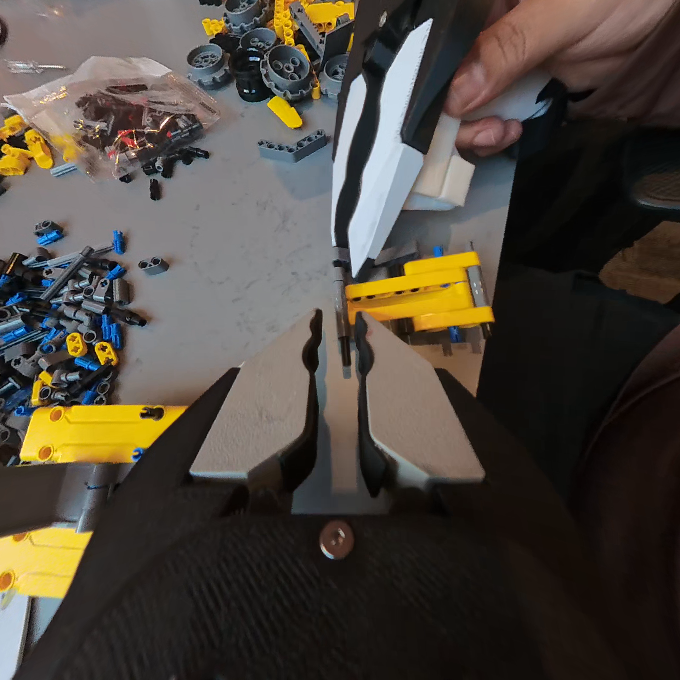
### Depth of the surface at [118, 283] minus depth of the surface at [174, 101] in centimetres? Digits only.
-4.5

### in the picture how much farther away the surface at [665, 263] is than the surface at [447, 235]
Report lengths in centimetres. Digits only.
68.7

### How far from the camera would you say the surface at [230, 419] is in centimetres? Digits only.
7.7

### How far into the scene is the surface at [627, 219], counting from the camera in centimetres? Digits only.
55.4

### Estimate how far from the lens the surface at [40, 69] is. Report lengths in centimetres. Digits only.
26.2

